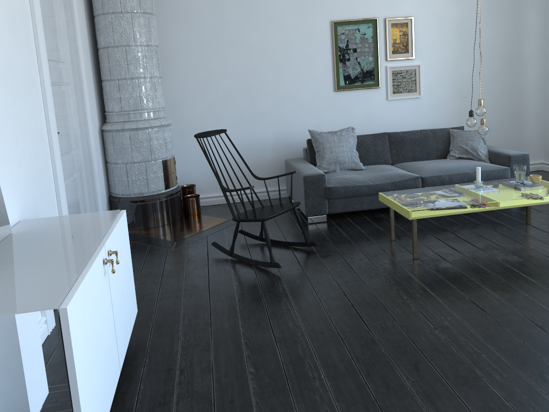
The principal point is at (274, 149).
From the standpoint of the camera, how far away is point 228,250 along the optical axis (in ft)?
12.6

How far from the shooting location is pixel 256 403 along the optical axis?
2.07 meters

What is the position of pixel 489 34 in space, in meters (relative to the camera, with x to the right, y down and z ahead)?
(2.64, -1.42, 5.80)

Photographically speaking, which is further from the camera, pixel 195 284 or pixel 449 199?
pixel 449 199

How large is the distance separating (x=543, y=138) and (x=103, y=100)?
5427 millimetres

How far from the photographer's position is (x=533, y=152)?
611cm

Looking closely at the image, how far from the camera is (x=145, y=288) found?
3.35 metres

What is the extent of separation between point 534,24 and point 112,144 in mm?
5202

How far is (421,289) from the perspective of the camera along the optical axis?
3032 mm

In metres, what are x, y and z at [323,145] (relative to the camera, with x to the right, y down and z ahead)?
(0.52, -0.04, 5.02)

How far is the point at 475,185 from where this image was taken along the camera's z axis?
3.92m

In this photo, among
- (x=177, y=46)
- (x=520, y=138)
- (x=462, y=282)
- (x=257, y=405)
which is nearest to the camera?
(x=257, y=405)

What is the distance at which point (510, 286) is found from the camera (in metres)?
3.00

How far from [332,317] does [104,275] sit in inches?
54.0

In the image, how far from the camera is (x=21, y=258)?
27.8 ft

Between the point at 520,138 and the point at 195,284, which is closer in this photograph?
the point at 195,284

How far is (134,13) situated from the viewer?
4575mm

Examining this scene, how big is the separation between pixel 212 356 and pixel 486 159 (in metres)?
3.86

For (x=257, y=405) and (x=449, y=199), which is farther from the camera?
(x=449, y=199)

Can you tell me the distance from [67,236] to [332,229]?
21.5 ft

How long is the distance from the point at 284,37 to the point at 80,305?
4.28 m

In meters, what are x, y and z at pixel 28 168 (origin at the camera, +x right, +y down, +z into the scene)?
(-1.44, 0.11, 2.77)

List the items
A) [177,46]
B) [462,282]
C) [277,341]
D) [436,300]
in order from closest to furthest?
[277,341] → [436,300] → [462,282] → [177,46]
